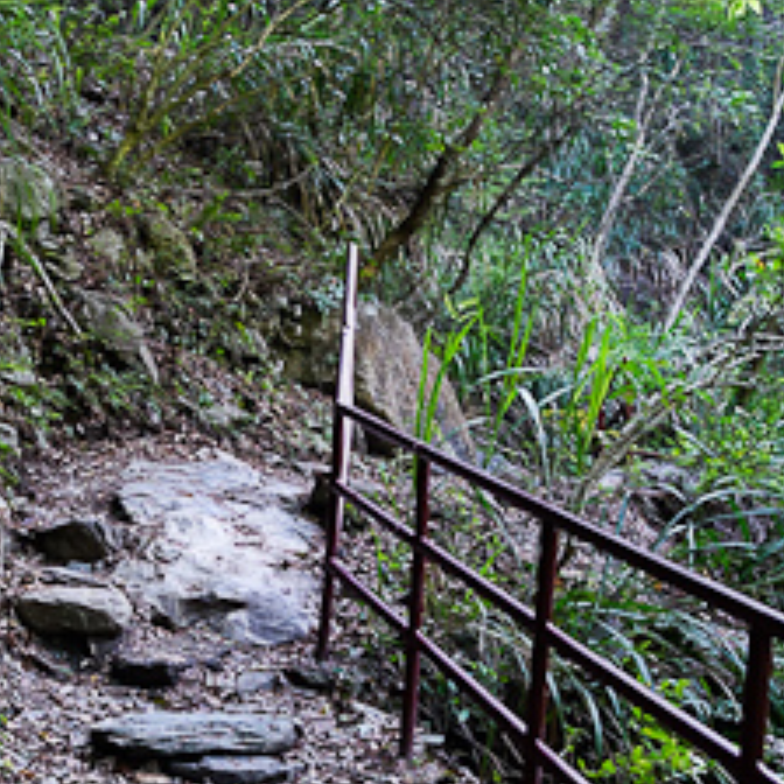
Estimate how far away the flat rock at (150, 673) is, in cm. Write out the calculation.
Opposite edges: (109, 662), (191, 666)
Real size ≈ 29.4 cm
Size in pixels = √((191 - 109)² + (666 - 662)²) = 82 px
Focal length ≈ 1380 px
Distance = focal length × real size / size in pixels = 1380 × 29.4 / 82 = 494.8 cm
